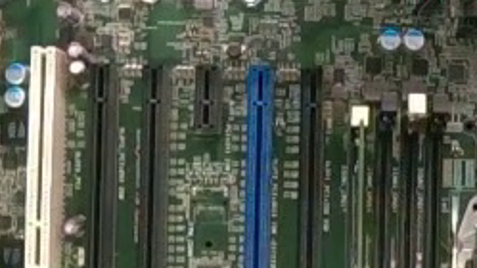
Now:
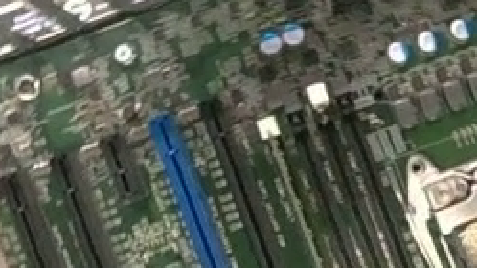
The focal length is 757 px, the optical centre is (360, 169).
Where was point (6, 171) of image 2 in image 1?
[99, 59]
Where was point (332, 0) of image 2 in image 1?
[460, 22]
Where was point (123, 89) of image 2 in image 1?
[236, 27]
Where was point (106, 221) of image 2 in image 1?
[172, 142]
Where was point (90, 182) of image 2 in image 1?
[172, 101]
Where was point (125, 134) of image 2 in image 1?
[222, 70]
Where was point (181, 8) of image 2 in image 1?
out of view
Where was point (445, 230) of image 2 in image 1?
out of view
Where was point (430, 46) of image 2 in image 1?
out of view
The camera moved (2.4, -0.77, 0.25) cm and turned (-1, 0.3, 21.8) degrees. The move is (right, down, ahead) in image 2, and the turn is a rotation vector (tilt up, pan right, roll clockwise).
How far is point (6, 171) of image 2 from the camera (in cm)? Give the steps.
Same point in image 1: (99, 59)
Lens distortion: small
With the camera's turn undone = (99, 59) rotated by (1, -0.3, -21.8) degrees = (69, 152)
Shift in x = 69 - 6 = 63 px
Pixels from centre = 69 - 360 = -291 px
Depth = (focal length * move right - pixels from centre * move ahead) / shift = (757 * 2.4 - (-291) * 0.25) / 63 = (1816.8 - (-72.75)) / 63 = 1889.55 / 63 = 30.0 cm
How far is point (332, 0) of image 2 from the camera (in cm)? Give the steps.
Same point in image 1: (460, 22)
Lens distortion: small
With the camera's turn undone = (460, 22) rotated by (1, -0.3, -21.8) degrees = (392, -17)
Shift in x = 392 - 332 = 60 px
Pixels from centre = 392 - 360 = 32 px
Depth = (focal length * move right - pixels from centre * move ahead) / shift = (757 * 2.4 - 32 * 0.25) / 60 = (1816.8 - 8) / 60 = 1808.8 / 60 = 30.1 cm
